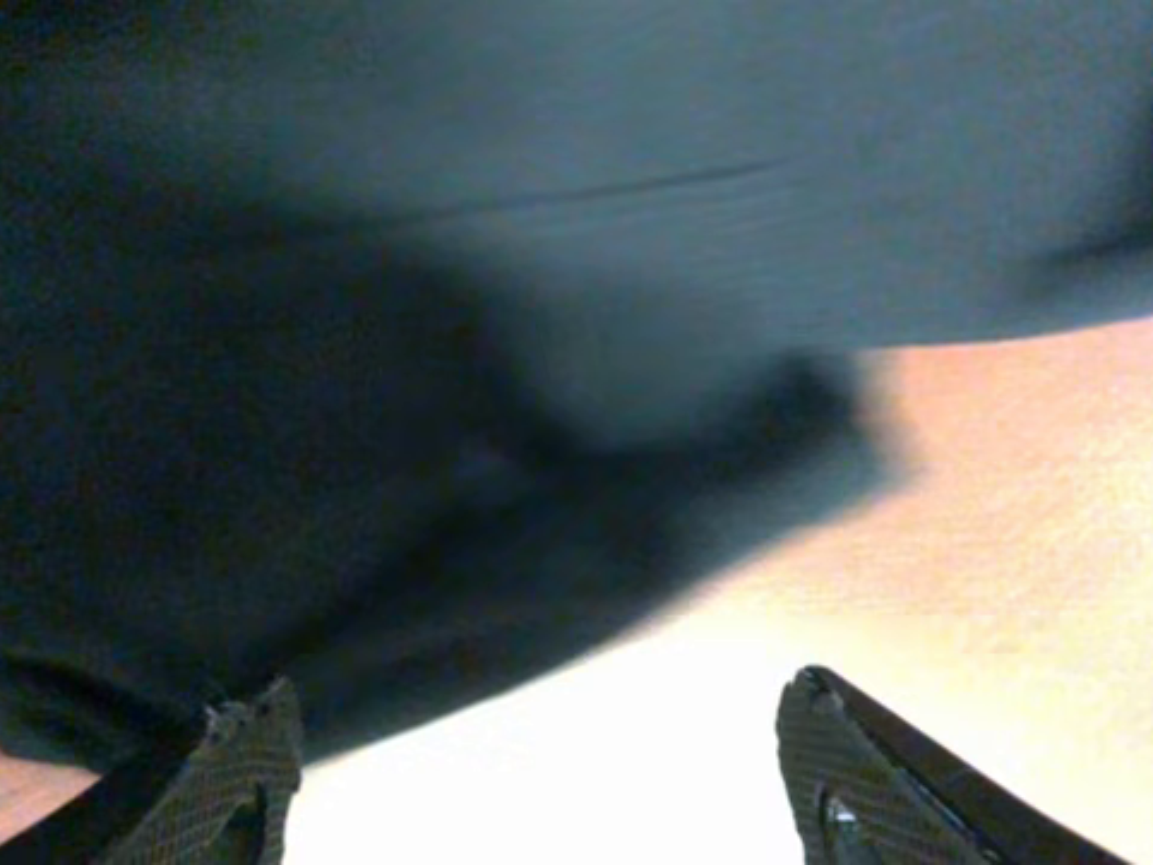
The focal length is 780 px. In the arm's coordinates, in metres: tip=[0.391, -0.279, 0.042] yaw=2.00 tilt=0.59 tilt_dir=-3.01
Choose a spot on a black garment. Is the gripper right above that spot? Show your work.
Black garment: pixel (330, 313)
Where the gripper would land: (483, 642)
Gap right in the image ≈ -0.030 m
Gap up in the image ≈ 0.060 m
Image right, in the arm's axes = (cos(yaw), sin(yaw)) = (cos(2.00), sin(2.00)) = (-0.416, 0.909)
Image up, in the arm's axes = (-sin(yaw), cos(yaw)) = (-0.909, -0.416)
Move = gap right × image right + gap up × image up = -0.030 × (-0.416, 0.909) + 0.060 × (-0.909, -0.416) = (-0.042, -0.052) m
Goal = tip + move = (0.391, -0.279) + (-0.042, -0.052) = (0.349, -0.331) m
Distance to move = √((-0.042)² + (-0.052)²) = 0.067 m
Lined up (within 0.02 m)? 0.067 ≥ 0.02, so no
